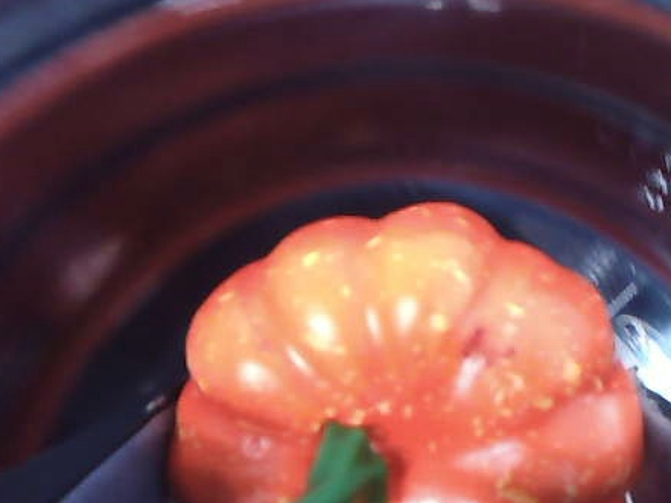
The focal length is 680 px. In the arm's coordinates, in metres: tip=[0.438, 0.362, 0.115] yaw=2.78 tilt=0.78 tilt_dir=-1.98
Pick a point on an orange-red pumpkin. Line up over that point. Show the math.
Orange-red pumpkin: at (408, 404)
Where the gripper would land: (404, 396)
Offset right in the image ≈ -0.002 m
Offset up in the image ≈ -0.007 m
Image right, in the arm's axes = (cos(yaw), sin(yaw)) = (cos(2.78), sin(2.78)) = (-0.935, 0.354)
Image up, in the arm's axes = (-sin(yaw), cos(yaw)) = (-0.354, -0.935)
Move = offset right * image right + offset up * image up = -0.002 * (-0.935, 0.354) + (-0.007) * (-0.354, -0.935) = (0.004, 0.006) m
Target = tip + move = (0.438, 0.362) + (0.004, 0.006) = (0.442, 0.368) m
Length of the move = sqrt(0.004^2 + 0.006^2) = 0.007 m
Lined up already (within 0.02 m)? 0.007 < 0.02, so yes
